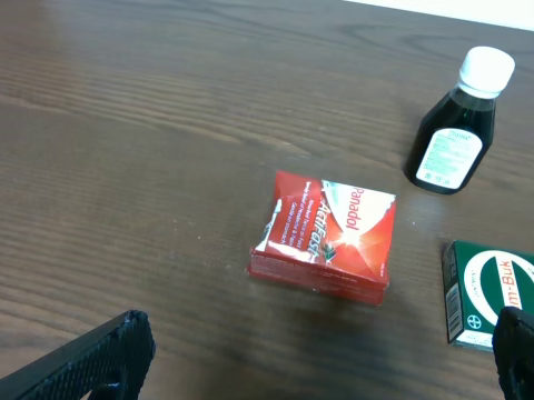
Q1. In this gripper-camera view, which is farther from the fingertips: the red box seen at <323, 250> or the green box seen at <495, 278>?
A1. the green box

Q2. Which is positioned closer to the gripper's fingertips, the white cap seen at <487, 66> or the barcode?
A2. the barcode

